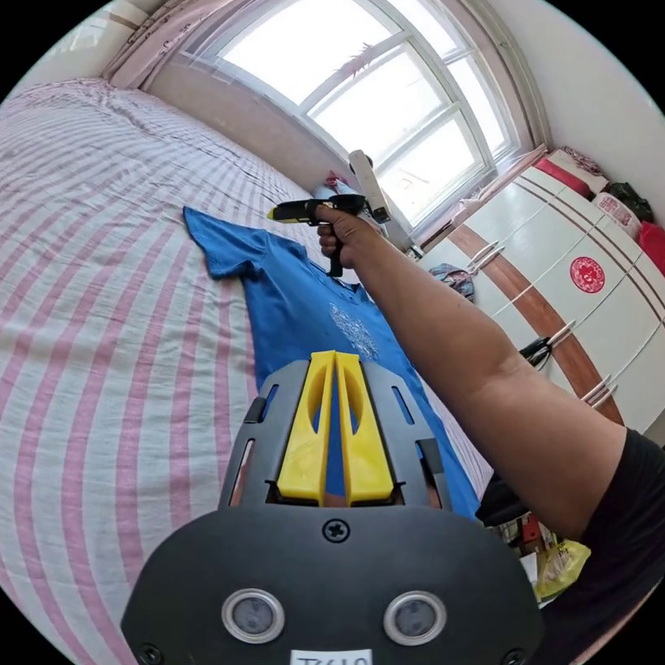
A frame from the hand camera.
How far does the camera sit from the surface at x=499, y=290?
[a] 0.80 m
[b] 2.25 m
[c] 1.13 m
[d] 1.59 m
[b]
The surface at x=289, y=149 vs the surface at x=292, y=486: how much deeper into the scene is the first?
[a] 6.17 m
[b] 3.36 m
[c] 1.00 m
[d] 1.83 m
[d]
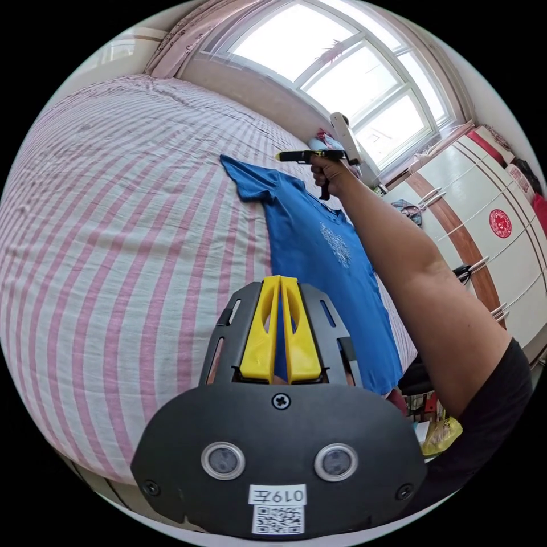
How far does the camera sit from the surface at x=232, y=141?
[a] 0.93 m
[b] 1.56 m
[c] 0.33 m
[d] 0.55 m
[d]
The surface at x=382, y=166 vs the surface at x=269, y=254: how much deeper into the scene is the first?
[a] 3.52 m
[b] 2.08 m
[b]
